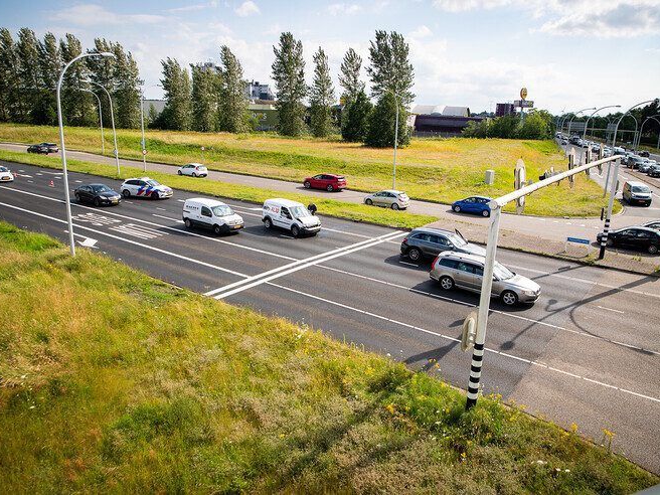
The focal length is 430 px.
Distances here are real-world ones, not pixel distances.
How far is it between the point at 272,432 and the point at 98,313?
8.55 m

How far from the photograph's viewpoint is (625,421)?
35.9ft

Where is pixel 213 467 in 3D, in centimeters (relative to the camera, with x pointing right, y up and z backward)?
(-234, -443, -873)

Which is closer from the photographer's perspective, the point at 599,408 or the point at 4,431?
the point at 4,431

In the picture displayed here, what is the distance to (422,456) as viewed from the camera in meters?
8.99

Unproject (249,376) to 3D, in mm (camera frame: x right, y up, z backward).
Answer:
(-2198, -3506, -11763)

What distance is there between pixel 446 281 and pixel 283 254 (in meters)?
9.07

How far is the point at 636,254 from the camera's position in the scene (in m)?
26.1

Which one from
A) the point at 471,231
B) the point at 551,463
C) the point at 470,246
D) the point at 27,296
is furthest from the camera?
the point at 471,231

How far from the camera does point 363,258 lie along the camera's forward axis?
23.4 meters

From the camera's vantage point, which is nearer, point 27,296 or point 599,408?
point 599,408

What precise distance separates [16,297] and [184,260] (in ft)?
26.1

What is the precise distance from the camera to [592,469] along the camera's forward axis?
8.83 meters

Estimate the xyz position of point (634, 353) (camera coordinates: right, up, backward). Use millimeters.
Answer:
(9889, -3450, -14157)

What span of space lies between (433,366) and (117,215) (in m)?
26.0

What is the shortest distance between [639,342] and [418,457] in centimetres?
1061

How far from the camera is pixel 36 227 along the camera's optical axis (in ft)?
87.9

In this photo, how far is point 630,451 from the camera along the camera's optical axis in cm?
992

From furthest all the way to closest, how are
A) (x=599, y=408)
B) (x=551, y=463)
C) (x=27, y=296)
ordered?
(x=27, y=296) → (x=599, y=408) → (x=551, y=463)

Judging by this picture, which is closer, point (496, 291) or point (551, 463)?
point (551, 463)

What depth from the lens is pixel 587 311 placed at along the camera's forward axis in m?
17.4

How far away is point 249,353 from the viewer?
509 inches

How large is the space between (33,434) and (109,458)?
195 centimetres
